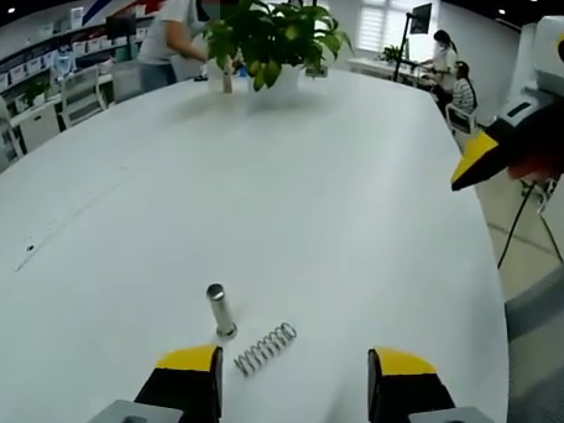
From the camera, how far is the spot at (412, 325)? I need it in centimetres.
19.5
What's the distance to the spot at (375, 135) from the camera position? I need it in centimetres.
55.9
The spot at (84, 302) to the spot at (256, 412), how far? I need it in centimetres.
19.7
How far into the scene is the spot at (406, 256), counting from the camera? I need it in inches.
10.4
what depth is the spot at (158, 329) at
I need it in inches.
7.4
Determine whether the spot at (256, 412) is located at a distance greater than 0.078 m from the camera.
Yes.
